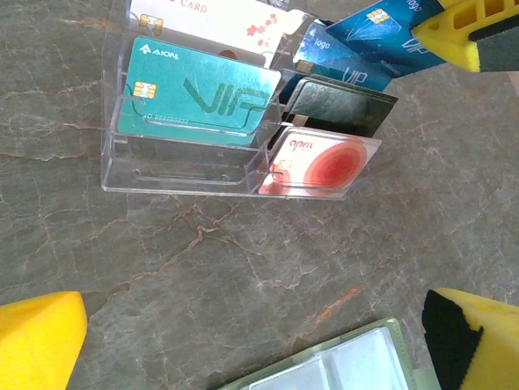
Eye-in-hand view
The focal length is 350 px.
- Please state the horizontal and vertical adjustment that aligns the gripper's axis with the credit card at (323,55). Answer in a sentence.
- The gripper should go 1.8 in to the right and 1.9 in up.
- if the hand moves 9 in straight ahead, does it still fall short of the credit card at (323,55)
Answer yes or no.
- No.
